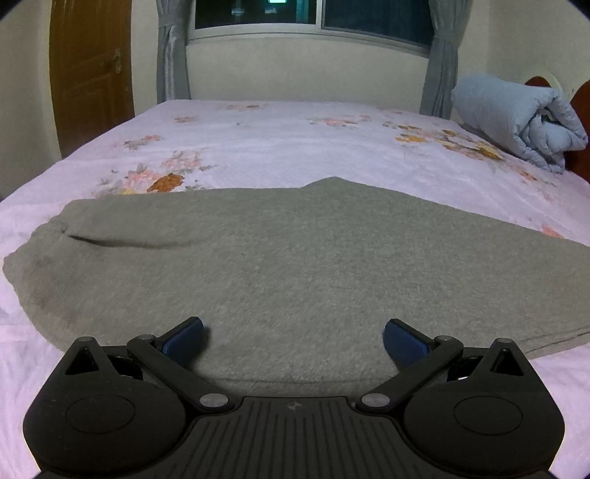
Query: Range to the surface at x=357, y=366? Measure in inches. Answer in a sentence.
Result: The surface at x=357, y=366 has a depth from the camera of 5.6 in.
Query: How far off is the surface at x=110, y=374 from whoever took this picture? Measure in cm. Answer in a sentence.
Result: Seen from the camera, the surface at x=110, y=374 lies at a depth of 6.1 cm.
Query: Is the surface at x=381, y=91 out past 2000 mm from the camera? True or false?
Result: false
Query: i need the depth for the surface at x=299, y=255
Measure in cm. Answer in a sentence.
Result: Seen from the camera, the surface at x=299, y=255 lies at a depth of 21.6 cm.
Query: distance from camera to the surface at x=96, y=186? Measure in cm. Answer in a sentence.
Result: The range from the camera to the surface at x=96, y=186 is 36.1 cm.
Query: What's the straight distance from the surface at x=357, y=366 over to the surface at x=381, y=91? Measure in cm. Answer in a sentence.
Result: The straight-line distance between the surface at x=357, y=366 and the surface at x=381, y=91 is 180.0 cm.
